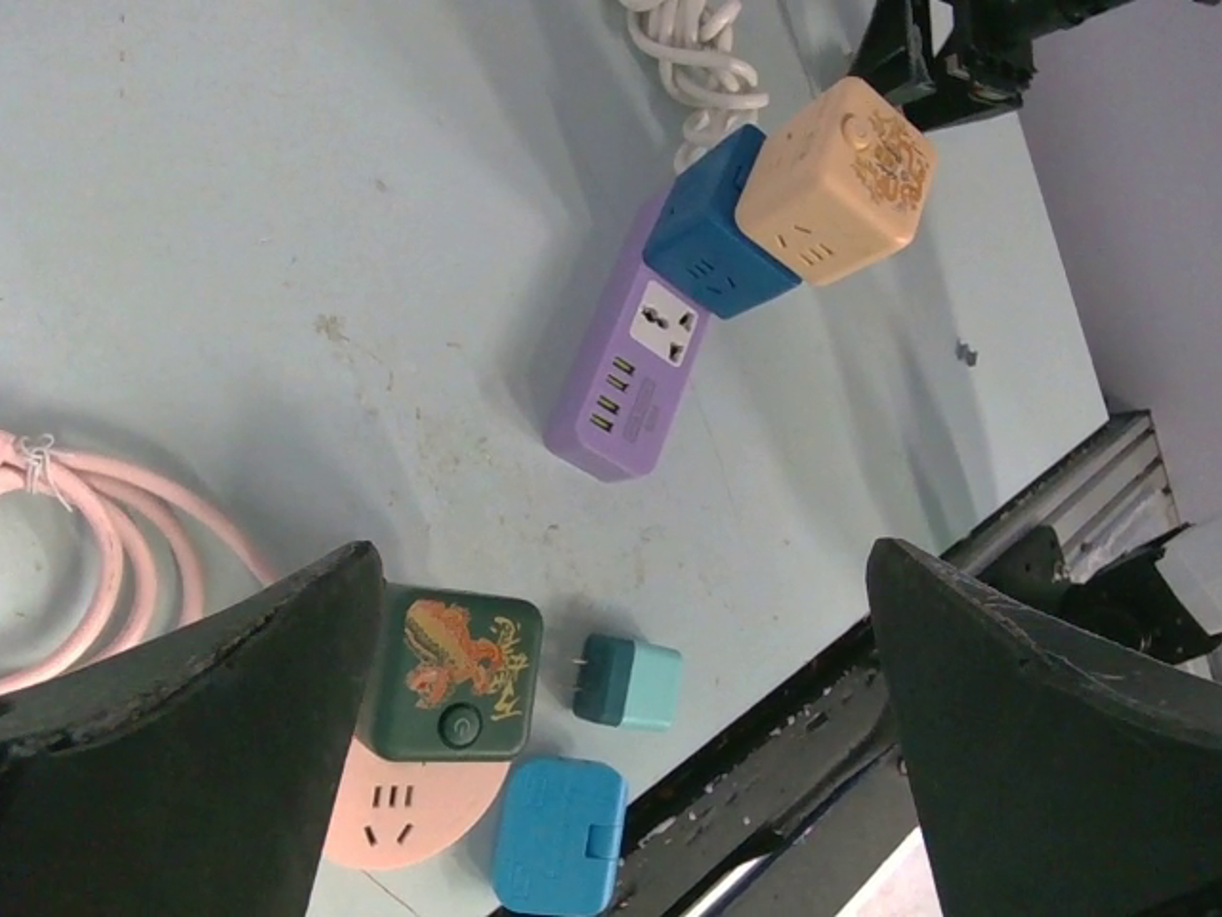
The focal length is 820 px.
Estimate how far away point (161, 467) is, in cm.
31.1
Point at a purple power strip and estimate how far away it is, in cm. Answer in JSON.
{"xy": [640, 344], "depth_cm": 40.4}
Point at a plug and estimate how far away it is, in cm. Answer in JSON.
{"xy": [837, 190], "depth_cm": 31.7}
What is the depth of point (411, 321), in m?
0.371
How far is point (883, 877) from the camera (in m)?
0.502
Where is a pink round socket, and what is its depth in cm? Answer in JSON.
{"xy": [409, 807], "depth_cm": 32.1}
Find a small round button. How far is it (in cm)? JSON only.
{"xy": [461, 721], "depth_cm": 27.4}
